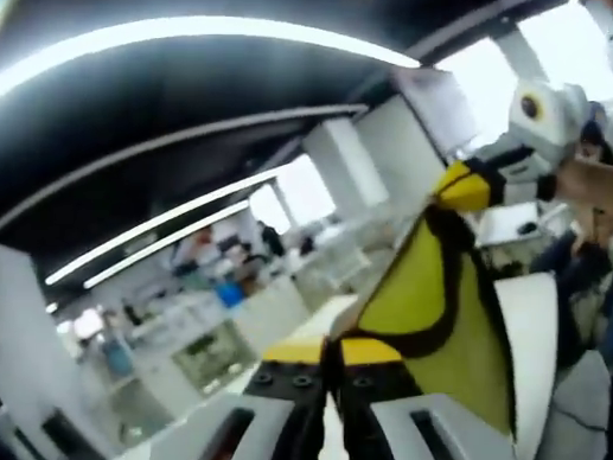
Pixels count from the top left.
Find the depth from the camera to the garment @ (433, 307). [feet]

0.5

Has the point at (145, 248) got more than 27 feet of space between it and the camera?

No.

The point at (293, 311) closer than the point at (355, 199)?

Yes.

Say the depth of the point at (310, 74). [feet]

10.0

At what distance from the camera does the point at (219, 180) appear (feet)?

16.1

